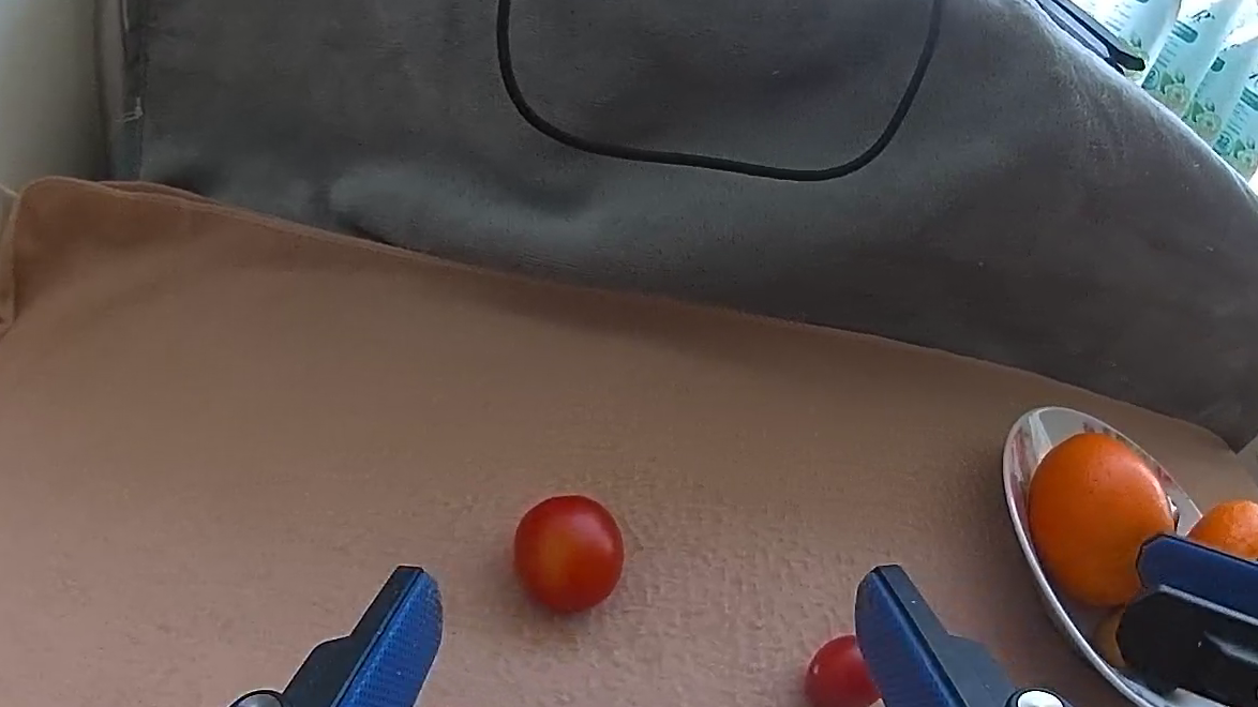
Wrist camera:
[INFO] the red tomato at (569, 555) width across (millimeters): 31
[INFO] the red tomato at (569, 555) vs the white floral plate nearer: red tomato
[INFO] true distance the white floral plate at (1039, 429) to the red tomato at (569, 555) (millimeters): 237
